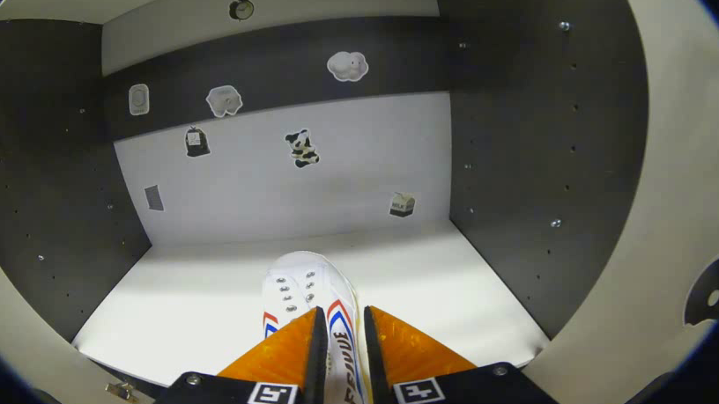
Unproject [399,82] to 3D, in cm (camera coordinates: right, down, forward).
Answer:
(5.3, -16.9, 32.2)

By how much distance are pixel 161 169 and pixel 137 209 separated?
10.4 centimetres

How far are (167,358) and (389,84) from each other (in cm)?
43.2

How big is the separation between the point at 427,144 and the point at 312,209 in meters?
0.189

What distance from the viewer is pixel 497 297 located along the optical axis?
0.256 m

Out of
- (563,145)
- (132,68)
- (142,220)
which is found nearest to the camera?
(563,145)

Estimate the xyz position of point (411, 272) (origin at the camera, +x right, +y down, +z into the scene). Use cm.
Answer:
(6.1, 9.5, 31.9)

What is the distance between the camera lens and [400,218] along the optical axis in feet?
1.369

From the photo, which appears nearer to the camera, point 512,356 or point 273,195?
point 512,356

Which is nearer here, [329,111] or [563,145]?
[563,145]

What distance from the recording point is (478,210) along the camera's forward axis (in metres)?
0.322

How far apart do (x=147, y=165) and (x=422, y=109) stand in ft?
1.312

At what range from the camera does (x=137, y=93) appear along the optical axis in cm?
27.0

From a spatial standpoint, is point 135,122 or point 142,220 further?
point 142,220

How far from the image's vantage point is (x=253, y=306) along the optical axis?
271mm

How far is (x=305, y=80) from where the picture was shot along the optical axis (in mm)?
306

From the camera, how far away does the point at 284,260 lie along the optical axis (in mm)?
296

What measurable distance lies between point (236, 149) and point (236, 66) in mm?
122

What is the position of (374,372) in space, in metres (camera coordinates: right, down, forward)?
(0.007, 0.077, 0.092)

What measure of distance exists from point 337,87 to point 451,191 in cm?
23.3

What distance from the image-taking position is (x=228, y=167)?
0.344 m

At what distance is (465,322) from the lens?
232 millimetres

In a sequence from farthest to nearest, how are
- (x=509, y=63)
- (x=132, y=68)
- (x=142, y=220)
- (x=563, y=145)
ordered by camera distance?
(x=142, y=220) → (x=132, y=68) → (x=509, y=63) → (x=563, y=145)
